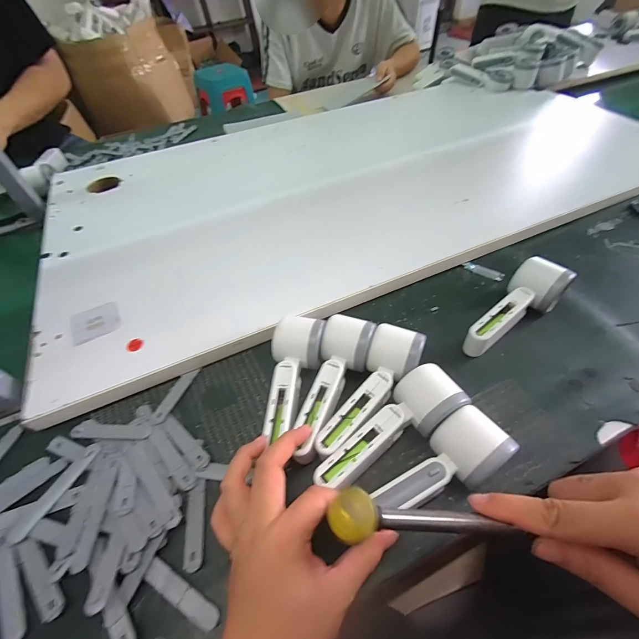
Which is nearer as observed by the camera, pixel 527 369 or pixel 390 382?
pixel 390 382

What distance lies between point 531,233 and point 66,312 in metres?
0.677

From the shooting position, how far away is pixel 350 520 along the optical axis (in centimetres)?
20.2

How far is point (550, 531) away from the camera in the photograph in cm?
20.5

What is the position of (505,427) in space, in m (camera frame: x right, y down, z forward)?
(0.196, 0.114, 0.347)

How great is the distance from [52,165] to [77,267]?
410mm

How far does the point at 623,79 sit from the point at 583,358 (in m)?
1.189

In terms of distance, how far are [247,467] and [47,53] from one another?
1209 mm

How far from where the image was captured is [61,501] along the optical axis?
0.317 m

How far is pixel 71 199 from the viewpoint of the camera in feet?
2.049

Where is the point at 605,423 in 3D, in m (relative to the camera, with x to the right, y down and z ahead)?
(0.297, 0.108, 0.342)

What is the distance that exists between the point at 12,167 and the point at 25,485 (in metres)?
0.557

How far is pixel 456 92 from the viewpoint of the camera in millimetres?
853

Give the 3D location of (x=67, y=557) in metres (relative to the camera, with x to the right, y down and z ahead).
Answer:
(-0.216, 0.205, 0.283)

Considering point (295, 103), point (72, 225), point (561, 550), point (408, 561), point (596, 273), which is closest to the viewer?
point (561, 550)

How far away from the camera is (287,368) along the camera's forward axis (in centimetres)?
35.2

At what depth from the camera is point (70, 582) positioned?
0.280 m

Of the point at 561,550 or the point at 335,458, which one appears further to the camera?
the point at 335,458

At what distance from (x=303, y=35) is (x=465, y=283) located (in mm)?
938

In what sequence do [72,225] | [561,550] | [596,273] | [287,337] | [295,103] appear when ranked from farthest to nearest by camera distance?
[295,103]
[72,225]
[596,273]
[287,337]
[561,550]

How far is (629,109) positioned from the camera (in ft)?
3.609

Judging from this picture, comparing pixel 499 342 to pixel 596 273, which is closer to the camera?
pixel 499 342

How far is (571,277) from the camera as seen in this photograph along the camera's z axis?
0.401m
